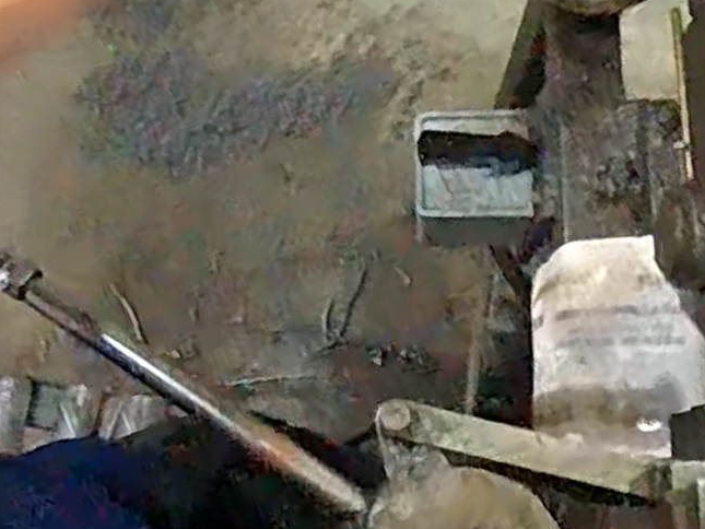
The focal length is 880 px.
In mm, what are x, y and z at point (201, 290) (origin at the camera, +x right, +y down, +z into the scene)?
(-237, 40, 1396)

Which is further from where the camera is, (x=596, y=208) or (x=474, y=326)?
(x=474, y=326)

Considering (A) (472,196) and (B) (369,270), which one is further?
(B) (369,270)

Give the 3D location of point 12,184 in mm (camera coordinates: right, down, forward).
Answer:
(-529, -126, 1386)

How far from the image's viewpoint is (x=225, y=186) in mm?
1444

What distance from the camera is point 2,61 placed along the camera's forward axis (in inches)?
53.73

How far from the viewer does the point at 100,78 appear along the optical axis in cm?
139.2

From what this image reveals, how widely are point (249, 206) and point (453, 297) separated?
0.373 metres

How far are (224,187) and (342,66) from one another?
0.278 m

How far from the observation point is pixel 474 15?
1462 mm

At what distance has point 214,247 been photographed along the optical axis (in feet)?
4.714

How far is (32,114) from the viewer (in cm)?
138.7

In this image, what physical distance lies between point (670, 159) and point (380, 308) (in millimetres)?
766

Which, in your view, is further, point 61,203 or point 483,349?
point 61,203

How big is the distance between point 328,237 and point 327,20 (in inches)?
14.60

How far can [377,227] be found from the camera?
1.363m

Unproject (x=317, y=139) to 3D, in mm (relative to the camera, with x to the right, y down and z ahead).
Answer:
(-57, -205, 1436)

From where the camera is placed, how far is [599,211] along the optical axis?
649 millimetres

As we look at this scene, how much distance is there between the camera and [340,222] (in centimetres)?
138.4

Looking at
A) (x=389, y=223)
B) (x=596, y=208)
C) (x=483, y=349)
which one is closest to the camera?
(x=596, y=208)

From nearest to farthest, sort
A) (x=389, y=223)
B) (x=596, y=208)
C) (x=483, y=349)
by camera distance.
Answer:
(x=596, y=208), (x=483, y=349), (x=389, y=223)

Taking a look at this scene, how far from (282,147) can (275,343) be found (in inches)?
12.74

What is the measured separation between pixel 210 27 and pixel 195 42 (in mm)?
35
